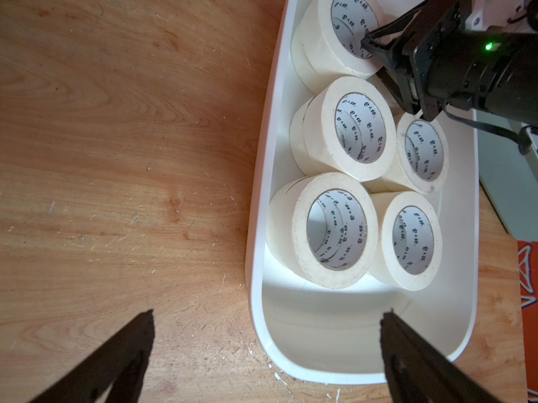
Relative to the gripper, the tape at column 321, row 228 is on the right.
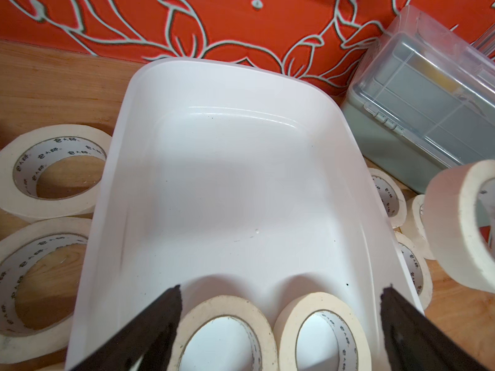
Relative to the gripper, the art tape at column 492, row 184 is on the right.
